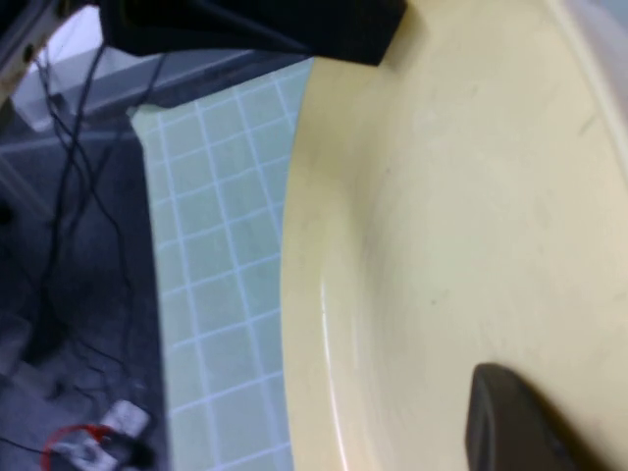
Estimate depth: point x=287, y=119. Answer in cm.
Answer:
48.1 cm
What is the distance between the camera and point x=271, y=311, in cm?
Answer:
39.6 cm
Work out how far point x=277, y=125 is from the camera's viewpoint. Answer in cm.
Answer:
48.0 cm
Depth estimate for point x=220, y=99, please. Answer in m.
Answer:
0.505 m
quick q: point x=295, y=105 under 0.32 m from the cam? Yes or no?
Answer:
no
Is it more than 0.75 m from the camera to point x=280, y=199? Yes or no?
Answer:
no
